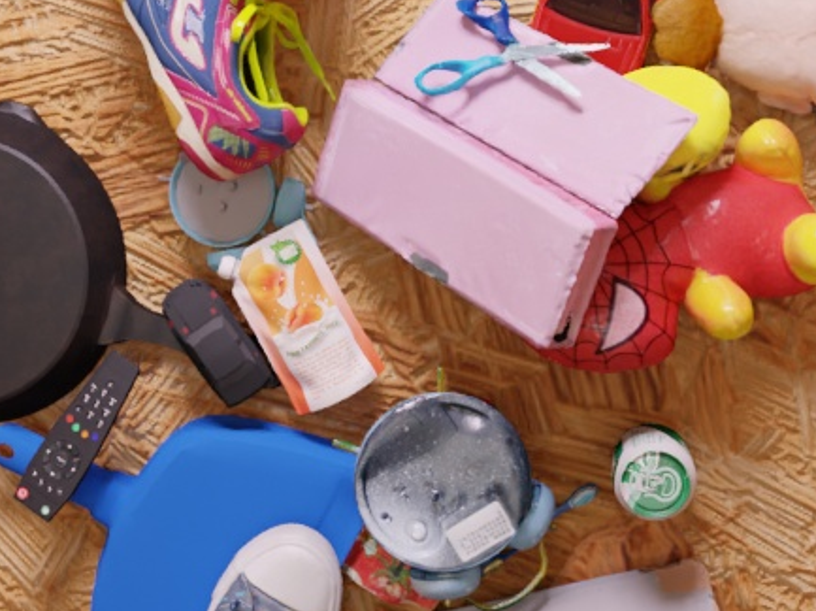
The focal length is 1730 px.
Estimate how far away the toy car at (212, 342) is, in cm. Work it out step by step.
Edges: (178, 284), (253, 395)
Real span ≈ 9.2 cm
Span in the image = √((253 − 178)² + (395 − 284)²) = 134 px
Depth = focal length × real span ÷ span in the image = 1730 × 9.2 ÷ 134 = 118.8 cm
